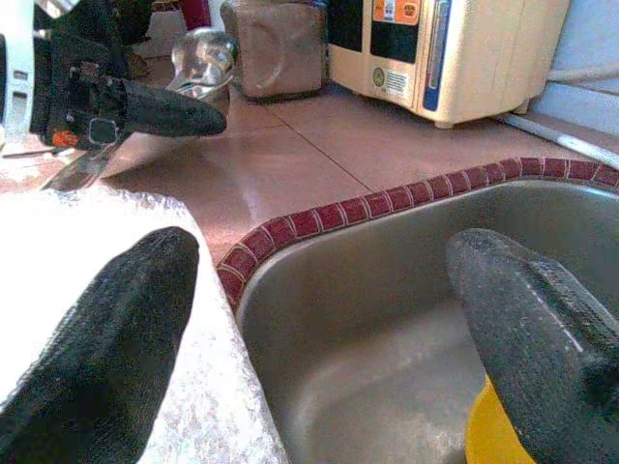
which nearer pixel (456, 252) or pixel (30, 105)	pixel (456, 252)
pixel (264, 143) range from camera	378 mm
pixel (315, 64) distance to camera	476 mm
pixel (217, 72)/pixel (515, 52) farther from lens	pixel (515, 52)
pixel (214, 33) distance to camera	304 mm
direct distance pixel (264, 143)–pixel (315, 64)	162 mm
